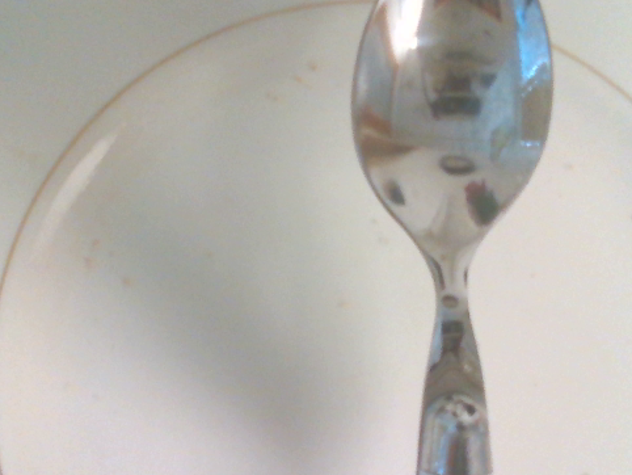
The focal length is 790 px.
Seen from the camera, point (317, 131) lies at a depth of 19.4 cm.
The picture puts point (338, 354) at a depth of 19.2 cm.
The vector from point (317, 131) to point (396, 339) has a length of 5.4 cm.
